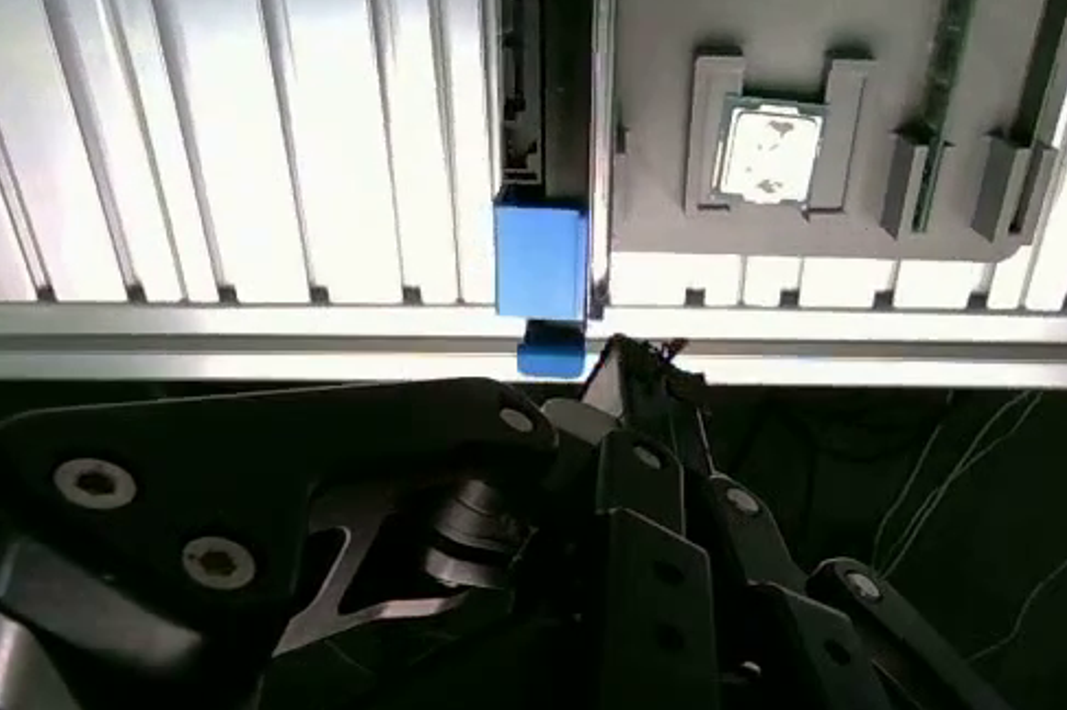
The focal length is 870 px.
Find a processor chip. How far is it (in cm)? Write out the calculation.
Location: (770, 143)
Endpoints: (762, 202), (775, 101)
Size in pixels = √((775 - 762)² + (202 - 101)²) = 102 px
Actual size ≈ 3.5 cm
Distance = focal length · actual size / size in pixels = 870 · 3.5 / 102 = 29.9 cm
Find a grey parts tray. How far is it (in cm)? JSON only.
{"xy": [925, 47], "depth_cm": 30.4}
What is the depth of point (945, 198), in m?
0.33
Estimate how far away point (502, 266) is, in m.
0.20
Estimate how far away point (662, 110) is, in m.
0.32
